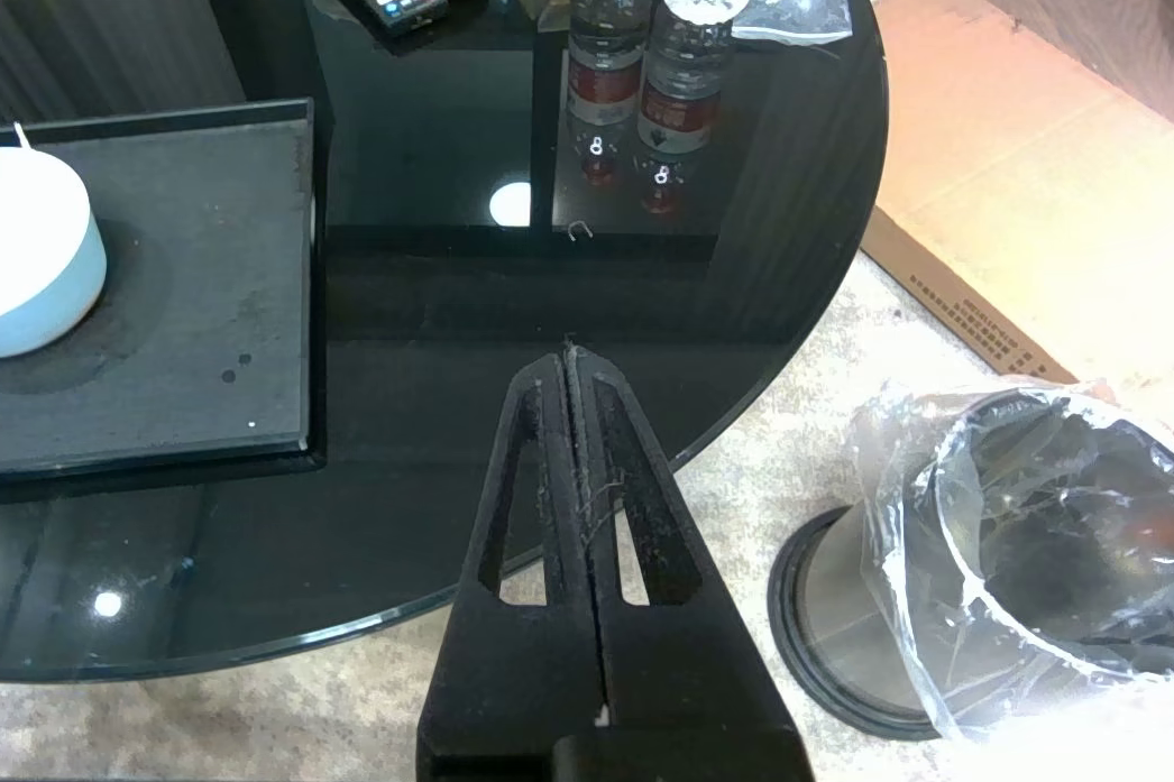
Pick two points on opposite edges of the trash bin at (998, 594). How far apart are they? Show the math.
True span ≈ 22.3 cm
Edges: (984, 395), (1007, 716)
Apparent span = √((1007 − 984)² + (716 − 395)²) = 322 px
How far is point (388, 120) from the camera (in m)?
0.478
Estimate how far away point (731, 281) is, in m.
0.415
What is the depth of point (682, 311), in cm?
40.6
